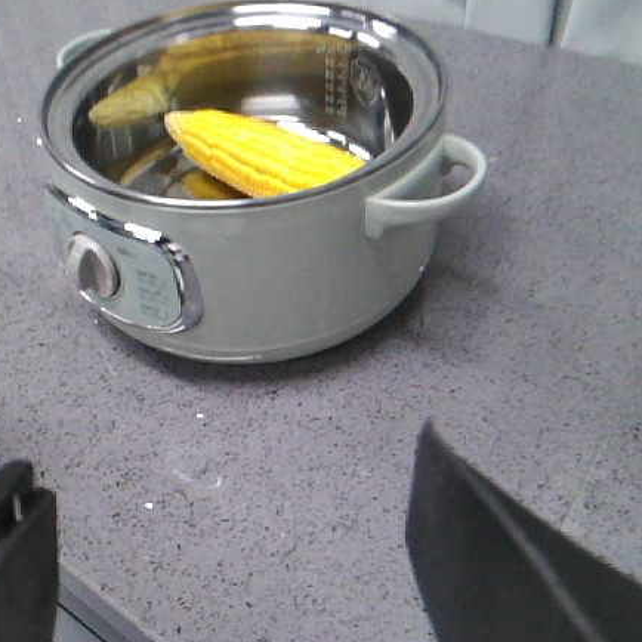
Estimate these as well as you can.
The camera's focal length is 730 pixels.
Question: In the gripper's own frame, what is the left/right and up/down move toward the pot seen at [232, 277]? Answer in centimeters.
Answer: Right 1 centimeter, down 5 centimeters.

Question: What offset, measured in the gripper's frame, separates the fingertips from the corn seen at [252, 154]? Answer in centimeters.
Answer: Right 2 centimeters, up 0 centimeters, forward 37 centimeters.

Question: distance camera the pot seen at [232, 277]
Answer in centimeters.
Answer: Around 38 centimeters.

